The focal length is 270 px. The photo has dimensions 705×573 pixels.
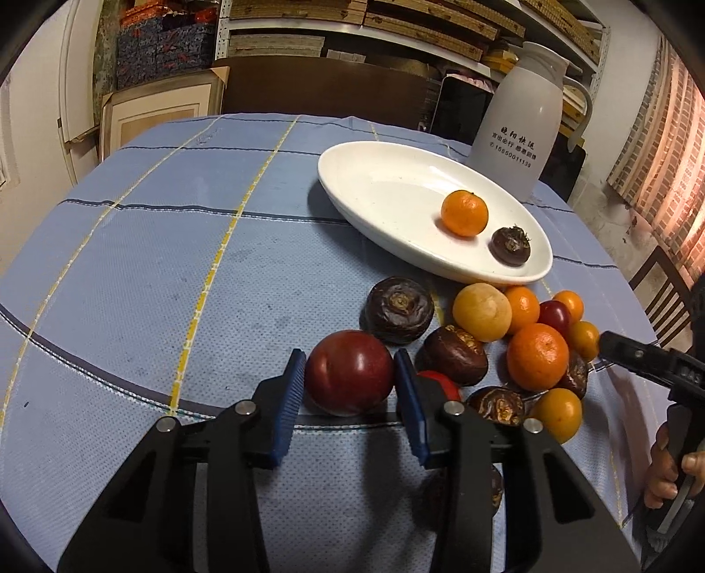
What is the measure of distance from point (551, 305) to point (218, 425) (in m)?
0.23

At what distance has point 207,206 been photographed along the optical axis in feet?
0.72

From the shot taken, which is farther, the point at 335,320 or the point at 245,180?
the point at 245,180

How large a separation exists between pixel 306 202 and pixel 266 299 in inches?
4.87

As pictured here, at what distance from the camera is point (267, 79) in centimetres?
80.0

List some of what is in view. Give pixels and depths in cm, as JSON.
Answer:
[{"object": "dark red plum", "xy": [349, 373], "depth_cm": 10.2}, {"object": "white dish", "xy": [353, 176], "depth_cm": 27.4}]

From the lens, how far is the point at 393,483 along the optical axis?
0.344 ft

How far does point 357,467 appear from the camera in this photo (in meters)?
0.11

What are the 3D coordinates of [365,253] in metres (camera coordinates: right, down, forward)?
(0.013, -0.029, 0.211)

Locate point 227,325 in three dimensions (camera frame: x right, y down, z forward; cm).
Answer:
(-7.1, 2.1, 14.7)

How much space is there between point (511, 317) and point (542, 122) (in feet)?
1.24

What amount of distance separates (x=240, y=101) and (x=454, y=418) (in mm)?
1202

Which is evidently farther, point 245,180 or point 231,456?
point 245,180

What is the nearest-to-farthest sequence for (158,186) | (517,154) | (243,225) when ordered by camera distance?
1. (243,225)
2. (158,186)
3. (517,154)

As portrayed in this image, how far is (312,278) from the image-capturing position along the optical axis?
0.18 meters

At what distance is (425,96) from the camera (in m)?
0.91

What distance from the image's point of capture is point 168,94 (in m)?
0.70

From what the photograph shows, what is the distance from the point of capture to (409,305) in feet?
0.50
